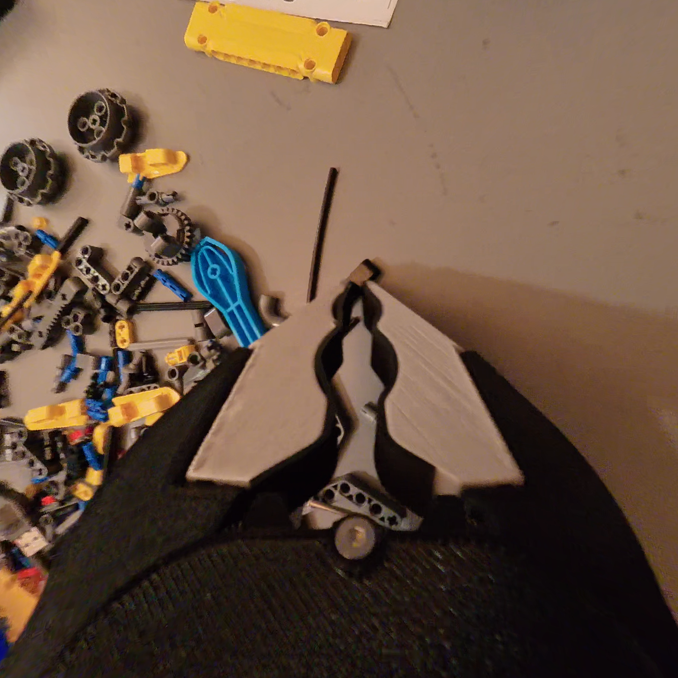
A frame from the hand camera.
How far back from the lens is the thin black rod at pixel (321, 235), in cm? 16.6 centimeters
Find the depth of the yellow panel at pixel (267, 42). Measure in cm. 16.2 centimeters
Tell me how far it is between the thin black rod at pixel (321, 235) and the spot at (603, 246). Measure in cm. 11.9 centimeters
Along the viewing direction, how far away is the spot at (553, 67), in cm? 13.0 centimeters
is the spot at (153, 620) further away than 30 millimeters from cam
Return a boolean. true
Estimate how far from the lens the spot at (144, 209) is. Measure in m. 0.198 meters
